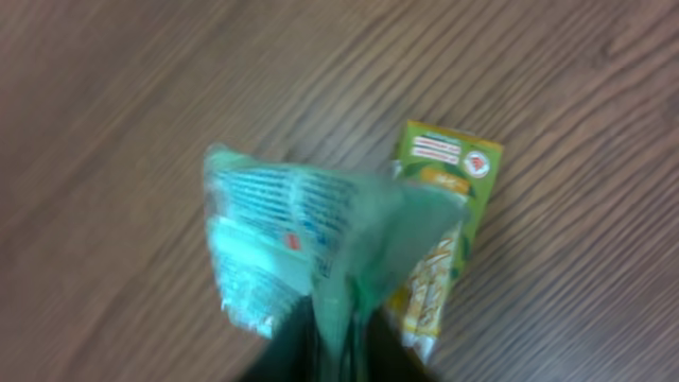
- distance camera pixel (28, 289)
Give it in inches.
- 10.5 inches
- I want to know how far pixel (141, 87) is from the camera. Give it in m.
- 0.257 meters
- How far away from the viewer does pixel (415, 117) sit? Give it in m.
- 0.226 meters
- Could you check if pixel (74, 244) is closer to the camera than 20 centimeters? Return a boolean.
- False
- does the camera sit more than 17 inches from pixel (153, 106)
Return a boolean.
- False
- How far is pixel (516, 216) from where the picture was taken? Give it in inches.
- 8.5 inches
